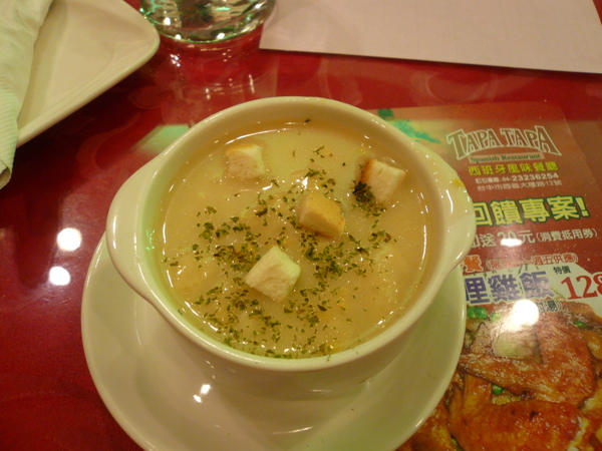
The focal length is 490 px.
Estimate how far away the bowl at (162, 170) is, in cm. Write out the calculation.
Edges: (182, 133), (395, 358)
True size ≈ 12.2 cm
Size in pixels = √((395 − 182)² + (358 − 133)²) = 310 px
Depth = focal length × true size ÷ size in pixels = 490 × 12.2 ÷ 310 = 19.3 cm
